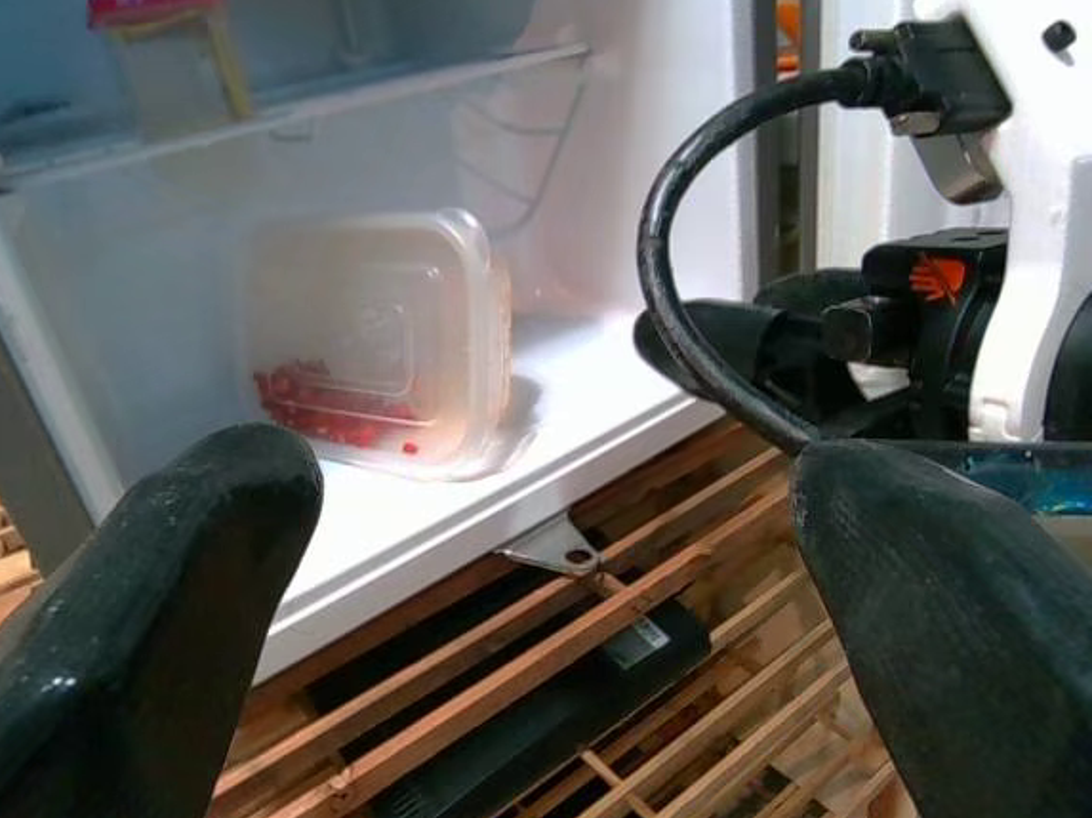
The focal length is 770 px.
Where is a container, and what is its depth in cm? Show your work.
Location: (378, 317)
Edges: (375, 216), (375, 466)
Apparent span = 466 - 216 = 250 px
Physical span: about 13.3 cm
Depth = focal length * physical span / apparent span = 770 * 13.3 / 250 = 41.0 cm
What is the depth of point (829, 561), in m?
0.092
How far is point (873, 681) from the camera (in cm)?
8.3
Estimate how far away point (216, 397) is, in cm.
48.8
